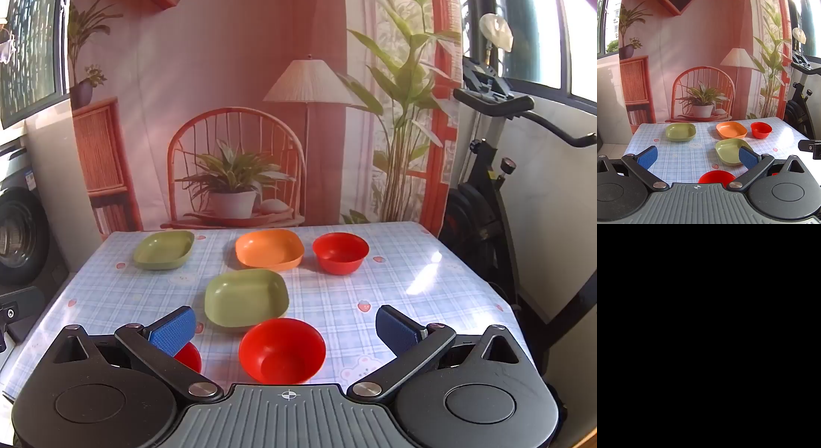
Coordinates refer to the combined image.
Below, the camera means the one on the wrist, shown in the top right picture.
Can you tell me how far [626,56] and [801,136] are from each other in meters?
1.183

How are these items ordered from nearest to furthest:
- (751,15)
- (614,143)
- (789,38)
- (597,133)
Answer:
(751,15)
(789,38)
(597,133)
(614,143)

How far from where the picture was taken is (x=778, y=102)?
0.955 meters

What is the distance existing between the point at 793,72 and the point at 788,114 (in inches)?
21.46

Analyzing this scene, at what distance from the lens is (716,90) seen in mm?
832

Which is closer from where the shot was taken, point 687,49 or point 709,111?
point 687,49

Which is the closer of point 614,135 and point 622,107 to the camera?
point 622,107

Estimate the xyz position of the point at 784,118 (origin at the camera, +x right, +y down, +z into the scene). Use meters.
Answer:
(0.752, 0.059, 1.127)

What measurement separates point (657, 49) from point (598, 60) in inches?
33.33

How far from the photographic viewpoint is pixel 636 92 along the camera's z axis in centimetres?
72.5

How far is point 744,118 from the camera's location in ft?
3.195

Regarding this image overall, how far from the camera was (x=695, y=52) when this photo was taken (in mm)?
709

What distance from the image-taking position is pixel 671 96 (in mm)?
791

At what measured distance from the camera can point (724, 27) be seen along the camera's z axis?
67.1 centimetres

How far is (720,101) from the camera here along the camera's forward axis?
0.874 m

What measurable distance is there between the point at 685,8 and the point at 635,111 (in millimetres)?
745

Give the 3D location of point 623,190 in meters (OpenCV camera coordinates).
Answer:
(-0.042, 0.040, 0.045)
